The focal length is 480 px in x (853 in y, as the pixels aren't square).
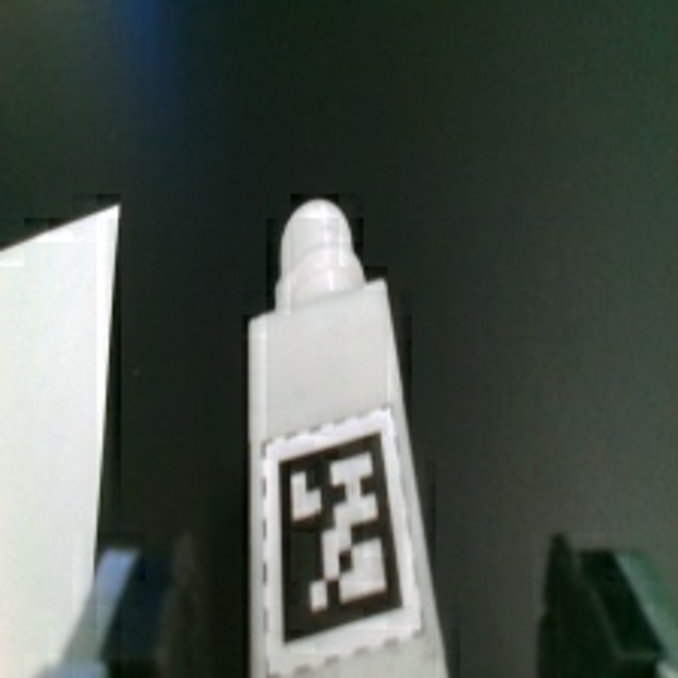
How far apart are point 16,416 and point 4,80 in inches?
4.91

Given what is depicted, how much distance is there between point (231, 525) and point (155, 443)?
0.093 feet

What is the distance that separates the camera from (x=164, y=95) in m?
0.198

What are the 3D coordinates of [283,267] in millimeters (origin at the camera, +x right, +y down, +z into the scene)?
(-16, -9, 122)

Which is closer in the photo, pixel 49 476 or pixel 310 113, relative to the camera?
pixel 49 476

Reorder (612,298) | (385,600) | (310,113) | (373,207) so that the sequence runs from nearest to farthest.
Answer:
(385,600), (612,298), (373,207), (310,113)

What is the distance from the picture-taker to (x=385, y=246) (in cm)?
15.2

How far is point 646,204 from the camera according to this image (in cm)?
14.6

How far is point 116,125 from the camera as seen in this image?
193 millimetres

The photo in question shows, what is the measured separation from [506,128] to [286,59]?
9.0 cm

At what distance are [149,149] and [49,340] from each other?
0.056 m

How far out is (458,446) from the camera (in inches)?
4.81

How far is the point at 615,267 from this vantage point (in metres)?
0.139

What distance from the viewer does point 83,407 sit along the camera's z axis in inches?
5.48

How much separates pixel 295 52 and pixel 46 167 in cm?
10.1

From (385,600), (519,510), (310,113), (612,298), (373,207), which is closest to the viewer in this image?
(385,600)

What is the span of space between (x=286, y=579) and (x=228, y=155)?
119 millimetres

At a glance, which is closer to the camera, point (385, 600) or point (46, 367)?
point (385, 600)

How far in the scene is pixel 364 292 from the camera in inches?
4.07

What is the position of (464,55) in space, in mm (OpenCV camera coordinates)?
(47, -60, 185)

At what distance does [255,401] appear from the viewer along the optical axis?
96 mm

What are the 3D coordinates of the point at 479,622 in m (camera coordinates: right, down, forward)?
(0.030, 0.036, 0.105)

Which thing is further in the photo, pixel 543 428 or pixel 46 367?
pixel 46 367
